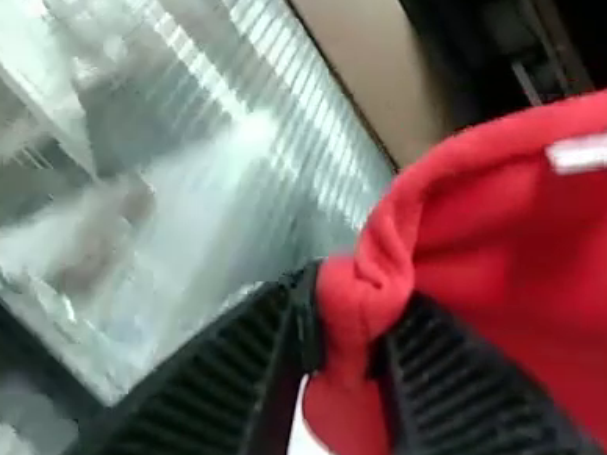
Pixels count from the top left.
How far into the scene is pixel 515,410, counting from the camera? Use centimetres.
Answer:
9.2 cm
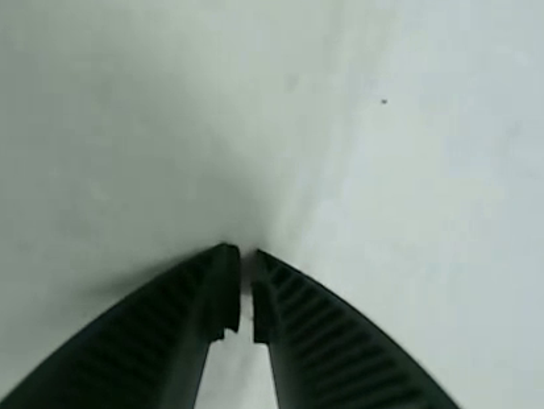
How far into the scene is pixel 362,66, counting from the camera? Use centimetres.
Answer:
13.4 cm
